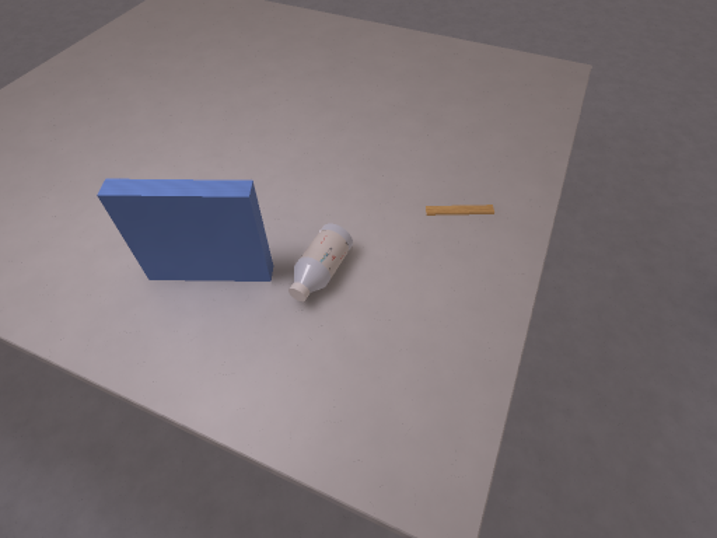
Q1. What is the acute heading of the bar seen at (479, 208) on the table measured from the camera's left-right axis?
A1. 1°

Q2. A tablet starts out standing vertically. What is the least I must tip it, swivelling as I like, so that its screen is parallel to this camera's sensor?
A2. 52°

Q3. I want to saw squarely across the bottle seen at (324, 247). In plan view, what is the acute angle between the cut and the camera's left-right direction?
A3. 26°

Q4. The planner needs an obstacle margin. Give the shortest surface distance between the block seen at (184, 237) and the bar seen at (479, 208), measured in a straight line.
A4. 11.4in

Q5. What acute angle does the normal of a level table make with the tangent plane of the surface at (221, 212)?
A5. 0°

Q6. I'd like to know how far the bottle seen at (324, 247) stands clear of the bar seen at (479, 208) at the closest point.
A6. 6.4in

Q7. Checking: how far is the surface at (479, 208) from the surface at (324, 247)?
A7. 12.3in

